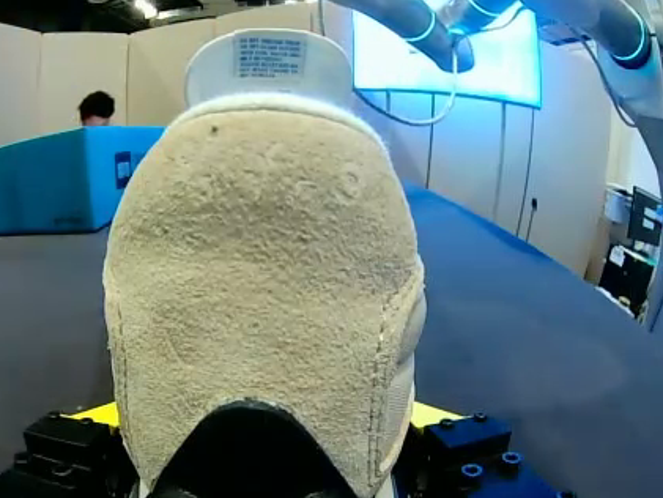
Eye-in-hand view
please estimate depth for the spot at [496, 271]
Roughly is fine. 0.34 metres
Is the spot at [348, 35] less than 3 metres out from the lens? yes
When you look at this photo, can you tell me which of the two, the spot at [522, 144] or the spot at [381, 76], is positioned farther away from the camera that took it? the spot at [522, 144]
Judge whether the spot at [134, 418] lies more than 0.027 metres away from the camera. yes
